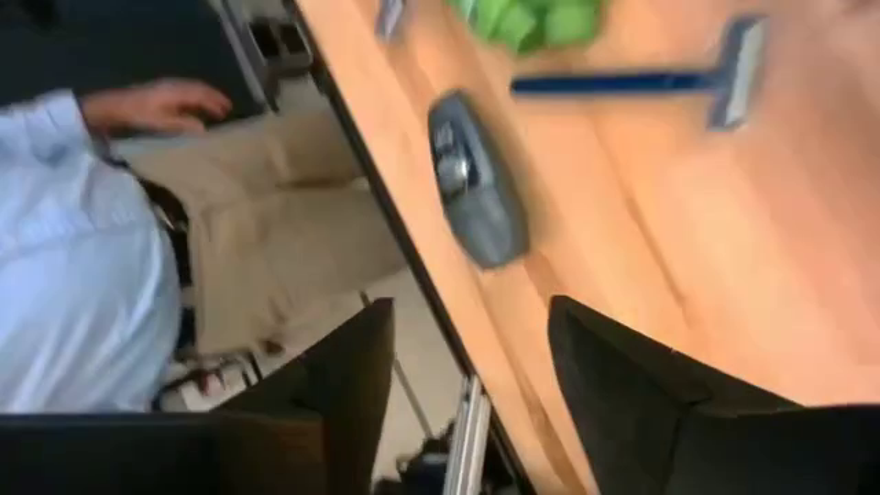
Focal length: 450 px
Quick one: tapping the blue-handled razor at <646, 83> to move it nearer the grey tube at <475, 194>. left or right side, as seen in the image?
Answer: right
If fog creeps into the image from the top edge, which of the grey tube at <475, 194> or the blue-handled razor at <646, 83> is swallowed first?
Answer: the blue-handled razor
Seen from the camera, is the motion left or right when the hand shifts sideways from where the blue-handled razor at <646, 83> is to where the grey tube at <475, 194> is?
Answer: left
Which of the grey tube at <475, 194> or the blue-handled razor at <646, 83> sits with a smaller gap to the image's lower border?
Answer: the grey tube
